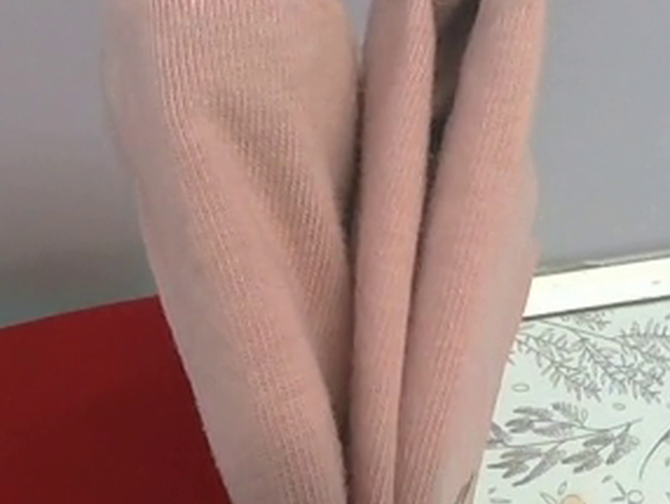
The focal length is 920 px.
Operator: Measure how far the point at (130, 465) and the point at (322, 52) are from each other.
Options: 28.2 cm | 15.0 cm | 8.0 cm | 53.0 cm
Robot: 28.2 cm
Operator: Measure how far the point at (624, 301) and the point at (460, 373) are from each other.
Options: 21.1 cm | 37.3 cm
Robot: 37.3 cm
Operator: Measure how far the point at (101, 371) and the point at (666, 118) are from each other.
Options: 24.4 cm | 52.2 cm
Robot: 24.4 cm
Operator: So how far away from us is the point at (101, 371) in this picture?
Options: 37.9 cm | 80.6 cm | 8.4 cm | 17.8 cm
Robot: 37.9 cm
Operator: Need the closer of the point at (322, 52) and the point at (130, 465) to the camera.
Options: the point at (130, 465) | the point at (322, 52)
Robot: the point at (322, 52)
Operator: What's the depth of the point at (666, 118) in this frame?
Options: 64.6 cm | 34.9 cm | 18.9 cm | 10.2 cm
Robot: 34.9 cm
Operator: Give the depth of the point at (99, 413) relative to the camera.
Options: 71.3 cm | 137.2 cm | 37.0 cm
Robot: 37.0 cm
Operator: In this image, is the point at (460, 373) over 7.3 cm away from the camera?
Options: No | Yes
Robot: Yes
